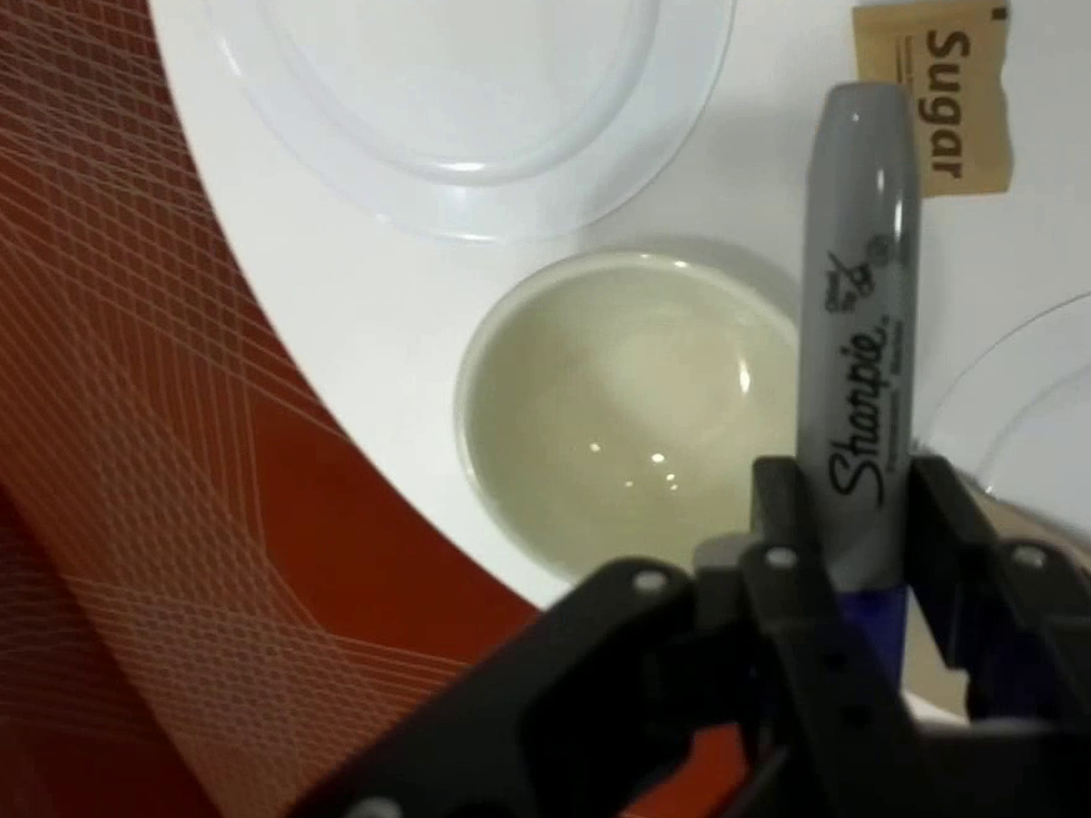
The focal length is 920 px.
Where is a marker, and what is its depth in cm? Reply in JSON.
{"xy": [860, 235], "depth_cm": 15.1}
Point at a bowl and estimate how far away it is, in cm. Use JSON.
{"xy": [628, 372], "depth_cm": 34.6}
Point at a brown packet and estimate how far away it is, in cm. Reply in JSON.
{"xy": [933, 41], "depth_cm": 28.5}
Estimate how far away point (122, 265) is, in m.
0.68
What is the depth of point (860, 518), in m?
0.16
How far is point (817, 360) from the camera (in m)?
0.16
